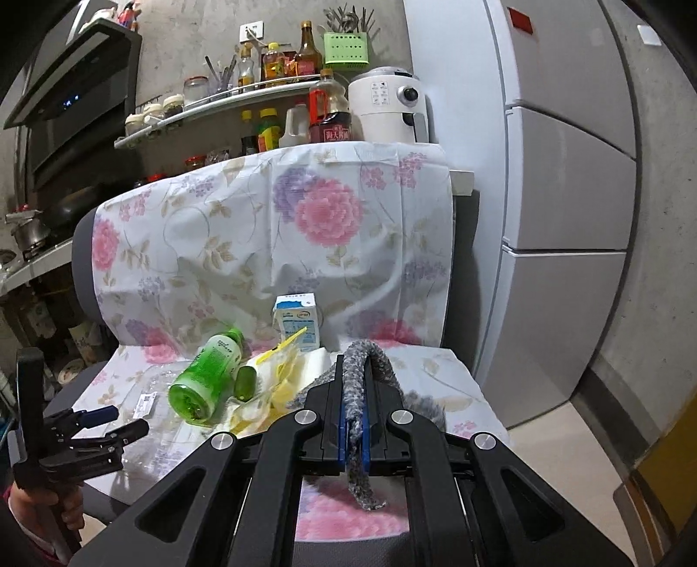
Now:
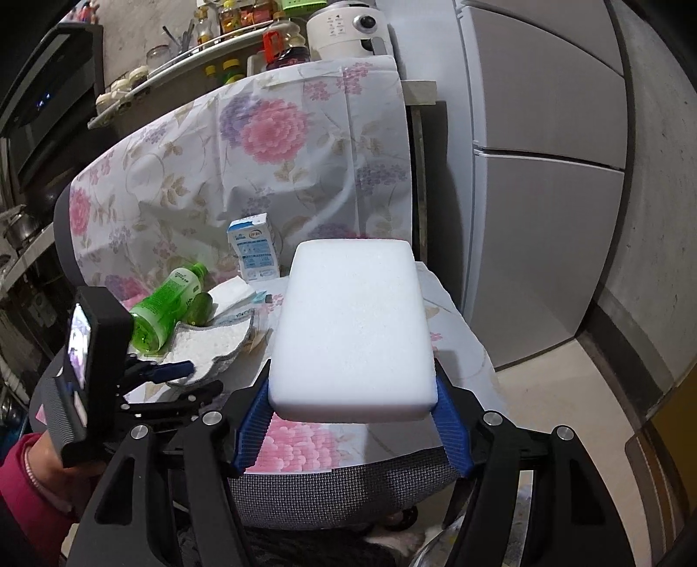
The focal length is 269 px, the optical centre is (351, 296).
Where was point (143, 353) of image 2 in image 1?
[186, 420]
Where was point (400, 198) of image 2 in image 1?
[438, 291]
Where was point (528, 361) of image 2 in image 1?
[525, 424]
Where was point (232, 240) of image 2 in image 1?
[279, 317]
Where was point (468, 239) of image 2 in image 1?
[486, 322]
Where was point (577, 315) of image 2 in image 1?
[573, 380]
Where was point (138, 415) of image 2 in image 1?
moved
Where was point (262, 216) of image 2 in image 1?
[310, 297]
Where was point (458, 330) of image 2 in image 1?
[488, 418]
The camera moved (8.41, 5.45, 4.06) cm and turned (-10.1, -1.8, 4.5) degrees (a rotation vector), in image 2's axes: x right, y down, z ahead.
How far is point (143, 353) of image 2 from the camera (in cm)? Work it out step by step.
Match in image 1: (186, 420)
Lens distortion: too large to triangulate
Depth by eye ≈ 28.7 cm
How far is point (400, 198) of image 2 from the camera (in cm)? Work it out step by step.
Match in image 1: (438, 291)
Lens distortion: small
With the camera's turn undone = (438, 291) rotated by (10.1, 1.8, -4.5) degrees = (447, 235)
Disparity in x = 447 − 400 = 47 px
Pixels from centre = 447 − 351 = 96 px
Depth = (focal length × move right − pixels from centre × move ahead) ÷ disparity = (269 × 8.41 − 96 × 4.06) ÷ 47 = (2262.29 − 389.76) ÷ 47 = 1872.53 ÷ 47 = 39.8 cm
